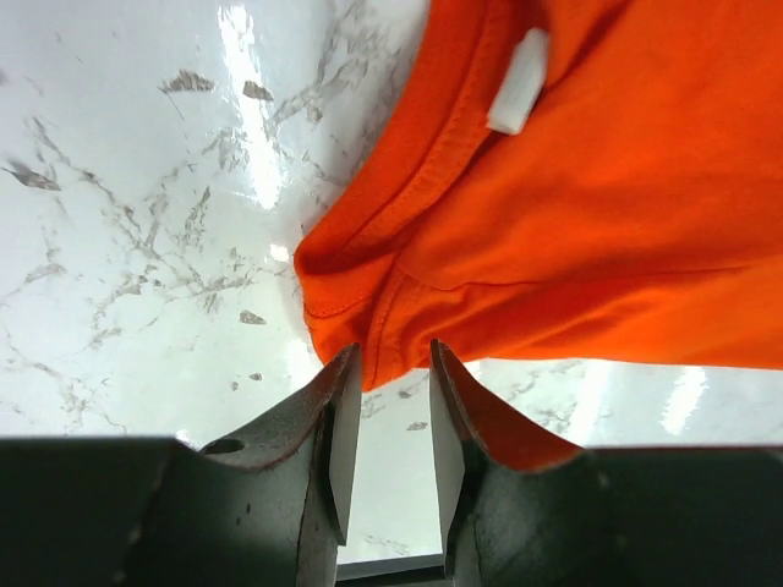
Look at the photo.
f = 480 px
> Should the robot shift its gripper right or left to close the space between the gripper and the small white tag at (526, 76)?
right
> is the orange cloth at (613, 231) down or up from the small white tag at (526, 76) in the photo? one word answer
down
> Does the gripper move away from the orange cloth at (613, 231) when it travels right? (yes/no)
no
